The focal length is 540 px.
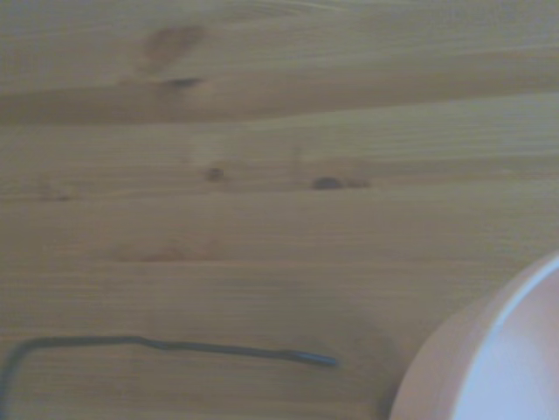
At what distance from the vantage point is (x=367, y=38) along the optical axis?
1.321 ft

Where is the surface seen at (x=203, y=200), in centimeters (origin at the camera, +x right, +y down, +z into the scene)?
(-5.3, -0.9, 38.1)

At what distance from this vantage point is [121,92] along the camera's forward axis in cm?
42.6

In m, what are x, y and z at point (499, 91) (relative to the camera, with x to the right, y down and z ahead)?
(0.150, -0.082, 0.368)

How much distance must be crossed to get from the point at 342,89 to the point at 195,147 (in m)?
0.116

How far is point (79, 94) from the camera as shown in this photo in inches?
17.09

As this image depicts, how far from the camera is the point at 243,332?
1.126ft

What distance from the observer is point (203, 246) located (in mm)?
369

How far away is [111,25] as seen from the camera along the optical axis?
451 millimetres

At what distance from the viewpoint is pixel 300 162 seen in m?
0.377

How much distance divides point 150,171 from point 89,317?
11.1 cm

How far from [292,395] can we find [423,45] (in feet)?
0.853

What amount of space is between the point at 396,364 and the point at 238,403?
0.099m

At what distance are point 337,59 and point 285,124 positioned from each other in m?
0.065

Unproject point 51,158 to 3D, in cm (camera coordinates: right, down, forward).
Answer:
(-17.6, -4.2, 42.0)

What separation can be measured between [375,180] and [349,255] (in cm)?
5.5

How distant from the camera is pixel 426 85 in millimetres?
380

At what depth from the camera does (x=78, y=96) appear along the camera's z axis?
43.4 cm
